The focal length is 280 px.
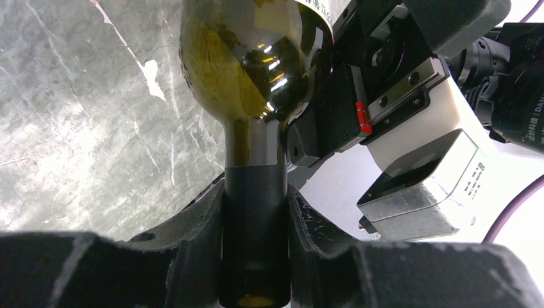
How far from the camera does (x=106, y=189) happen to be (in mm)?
225

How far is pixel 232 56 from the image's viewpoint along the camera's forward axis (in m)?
0.116

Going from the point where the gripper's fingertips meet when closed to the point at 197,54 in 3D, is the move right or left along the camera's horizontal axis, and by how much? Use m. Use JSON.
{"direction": "left", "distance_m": 0.027}

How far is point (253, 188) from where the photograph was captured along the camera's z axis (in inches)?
4.69

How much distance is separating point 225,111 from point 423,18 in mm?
87

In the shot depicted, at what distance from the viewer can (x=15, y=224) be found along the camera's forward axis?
0.190 metres

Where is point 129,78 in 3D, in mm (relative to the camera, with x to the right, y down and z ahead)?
(-107, -58, 208)

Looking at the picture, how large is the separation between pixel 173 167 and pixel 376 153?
0.185 m

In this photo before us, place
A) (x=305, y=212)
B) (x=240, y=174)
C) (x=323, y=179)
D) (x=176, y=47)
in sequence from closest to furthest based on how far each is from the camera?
(x=305, y=212) < (x=240, y=174) < (x=176, y=47) < (x=323, y=179)

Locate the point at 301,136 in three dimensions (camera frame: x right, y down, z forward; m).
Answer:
(0.020, -0.012, 0.185)

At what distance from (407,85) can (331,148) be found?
59mm

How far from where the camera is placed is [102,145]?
0.694ft

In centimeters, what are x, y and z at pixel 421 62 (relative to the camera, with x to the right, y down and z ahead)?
(7.0, -4.4, 12.8)

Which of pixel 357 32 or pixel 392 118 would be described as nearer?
pixel 392 118

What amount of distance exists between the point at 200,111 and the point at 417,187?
0.206 m

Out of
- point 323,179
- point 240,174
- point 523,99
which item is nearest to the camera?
point 240,174

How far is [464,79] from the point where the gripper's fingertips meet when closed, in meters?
0.132

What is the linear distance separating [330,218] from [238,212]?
379 millimetres

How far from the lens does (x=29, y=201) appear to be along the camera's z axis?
192 millimetres

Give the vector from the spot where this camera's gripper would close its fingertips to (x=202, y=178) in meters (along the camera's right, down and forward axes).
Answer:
(-0.065, 0.006, 0.138)

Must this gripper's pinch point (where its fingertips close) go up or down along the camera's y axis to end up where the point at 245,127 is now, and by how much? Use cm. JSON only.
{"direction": "up", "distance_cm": 3.0}

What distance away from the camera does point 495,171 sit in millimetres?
112

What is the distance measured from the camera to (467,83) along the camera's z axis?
0.160m

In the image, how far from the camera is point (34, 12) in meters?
0.162

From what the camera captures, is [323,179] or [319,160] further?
[323,179]

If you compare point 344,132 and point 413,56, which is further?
point 344,132
